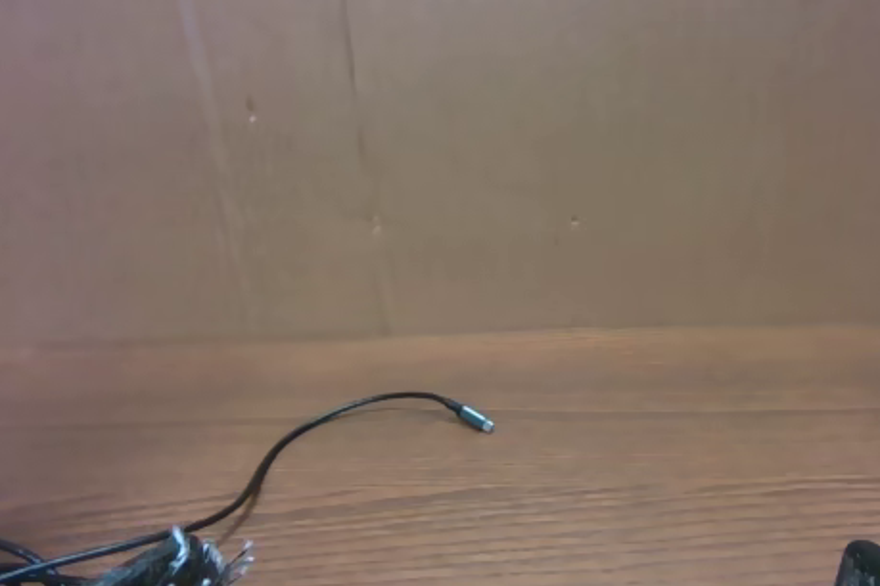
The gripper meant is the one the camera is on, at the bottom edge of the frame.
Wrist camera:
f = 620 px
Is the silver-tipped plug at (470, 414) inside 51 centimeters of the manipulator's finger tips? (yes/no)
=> yes
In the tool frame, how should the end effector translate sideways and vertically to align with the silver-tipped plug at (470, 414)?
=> left by 5.2 centimeters, down by 17.7 centimeters
